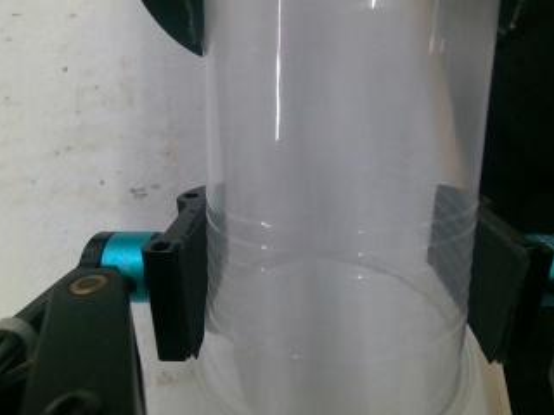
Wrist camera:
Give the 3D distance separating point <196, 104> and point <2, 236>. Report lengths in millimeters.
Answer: About 126 millimetres apart.
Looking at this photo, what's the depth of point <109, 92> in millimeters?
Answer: Approximately 213 millimetres.
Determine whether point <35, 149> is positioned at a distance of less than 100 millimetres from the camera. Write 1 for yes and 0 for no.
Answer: 0
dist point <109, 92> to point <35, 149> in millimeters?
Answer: I get 51 millimetres.
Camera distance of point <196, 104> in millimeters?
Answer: Somewhere near 209 millimetres.
